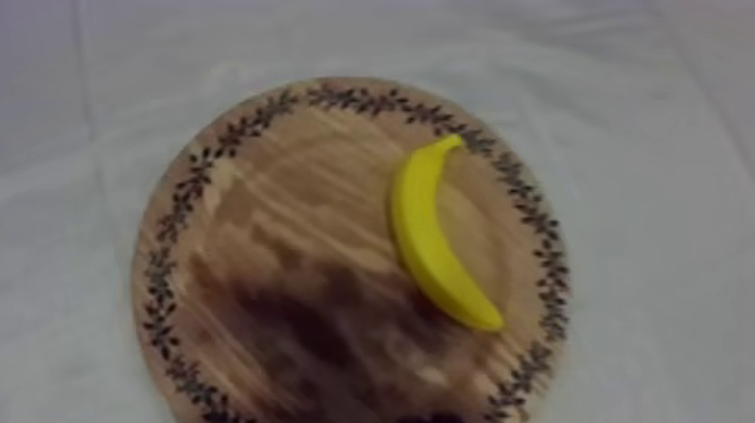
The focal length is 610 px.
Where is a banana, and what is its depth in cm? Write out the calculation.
Location: (444, 280)
Edge pixels: (419, 148), (458, 320)
Span in the image = sqrt((458 - 419)**2 + (320 - 148)**2) = 176 px
True span ~ 12.3 cm
Distance = focal length * true span / span in the image = 610 * 12.3 / 176 = 42.6 cm
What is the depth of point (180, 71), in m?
0.412
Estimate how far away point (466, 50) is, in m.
0.476
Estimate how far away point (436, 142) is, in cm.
43.1
